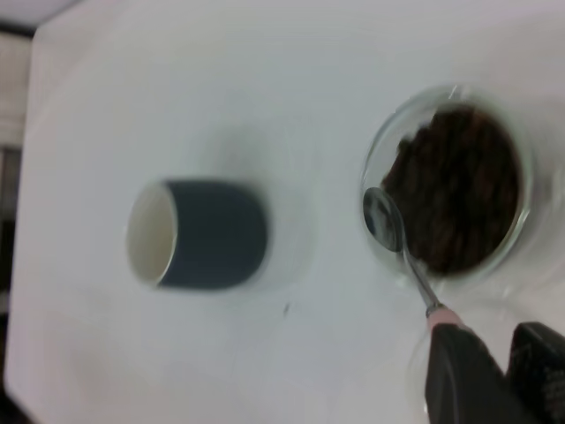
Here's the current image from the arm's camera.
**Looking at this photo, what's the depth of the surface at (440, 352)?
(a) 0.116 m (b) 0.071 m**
(a)

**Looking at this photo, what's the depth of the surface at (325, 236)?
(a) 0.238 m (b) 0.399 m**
(b)

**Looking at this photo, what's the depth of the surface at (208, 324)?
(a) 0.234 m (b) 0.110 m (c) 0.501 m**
(c)

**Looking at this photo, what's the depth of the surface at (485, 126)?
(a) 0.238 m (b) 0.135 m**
(a)

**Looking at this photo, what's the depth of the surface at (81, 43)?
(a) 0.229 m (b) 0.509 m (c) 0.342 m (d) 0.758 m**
(d)

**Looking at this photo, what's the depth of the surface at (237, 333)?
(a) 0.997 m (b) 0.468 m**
(b)

